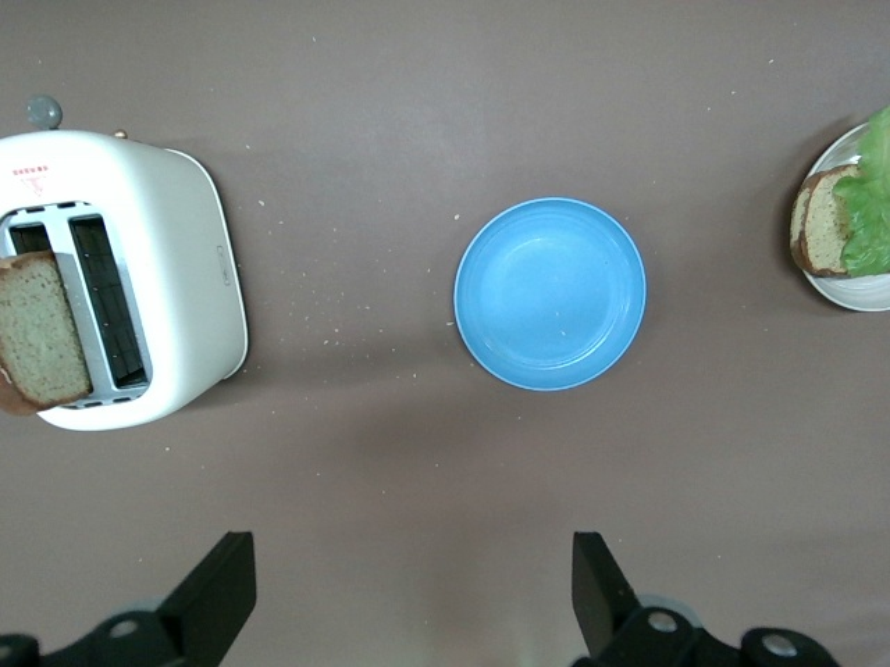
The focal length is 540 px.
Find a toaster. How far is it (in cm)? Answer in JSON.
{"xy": [128, 211], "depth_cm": 38.2}
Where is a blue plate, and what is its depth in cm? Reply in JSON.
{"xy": [551, 277], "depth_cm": 56.3}
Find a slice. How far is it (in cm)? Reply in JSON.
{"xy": [45, 374], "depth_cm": 36.4}
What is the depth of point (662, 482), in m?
0.626
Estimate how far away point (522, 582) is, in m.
0.644
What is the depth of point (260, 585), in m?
0.627
